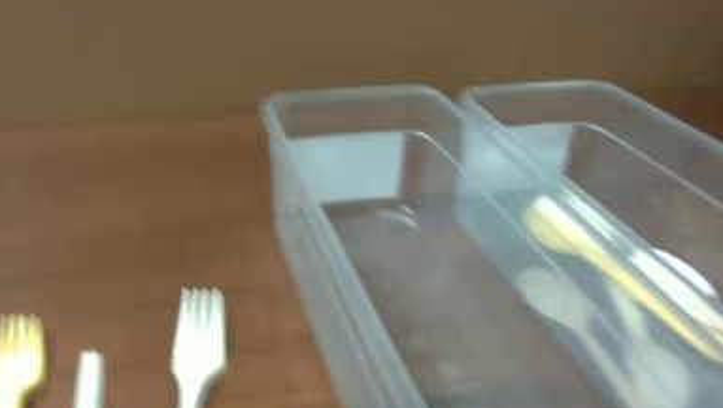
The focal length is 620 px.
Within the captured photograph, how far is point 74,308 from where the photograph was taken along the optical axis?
369 millimetres

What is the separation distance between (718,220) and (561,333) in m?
0.161

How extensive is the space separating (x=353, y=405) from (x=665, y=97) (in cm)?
63.1

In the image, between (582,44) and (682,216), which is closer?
(682,216)

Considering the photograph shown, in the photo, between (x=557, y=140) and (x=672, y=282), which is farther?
(x=557, y=140)

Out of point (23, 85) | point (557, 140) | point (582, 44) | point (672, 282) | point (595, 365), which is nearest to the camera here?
point (595, 365)

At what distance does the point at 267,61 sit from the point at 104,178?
0.204 meters

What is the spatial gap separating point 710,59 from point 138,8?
0.669 meters

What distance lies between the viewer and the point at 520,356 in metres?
0.373

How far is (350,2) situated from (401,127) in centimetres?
20.6

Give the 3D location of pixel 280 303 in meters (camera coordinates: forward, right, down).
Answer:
(0.394, -0.053, 0.065)

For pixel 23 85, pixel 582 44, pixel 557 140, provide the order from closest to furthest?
pixel 557 140
pixel 23 85
pixel 582 44

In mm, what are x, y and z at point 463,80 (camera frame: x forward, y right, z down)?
(699, 110, -136)

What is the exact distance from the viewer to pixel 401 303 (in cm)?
40.3

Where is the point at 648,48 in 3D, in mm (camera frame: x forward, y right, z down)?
(752, 330, -180)

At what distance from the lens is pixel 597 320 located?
401 mm

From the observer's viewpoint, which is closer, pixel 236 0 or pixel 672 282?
pixel 672 282

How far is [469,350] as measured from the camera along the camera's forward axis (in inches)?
14.66

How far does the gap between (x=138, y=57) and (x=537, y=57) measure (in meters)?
0.430

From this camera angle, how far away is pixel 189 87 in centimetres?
60.4

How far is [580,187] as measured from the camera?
52.9cm

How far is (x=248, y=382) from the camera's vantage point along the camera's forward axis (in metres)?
0.334

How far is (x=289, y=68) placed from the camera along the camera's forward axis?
0.628 m
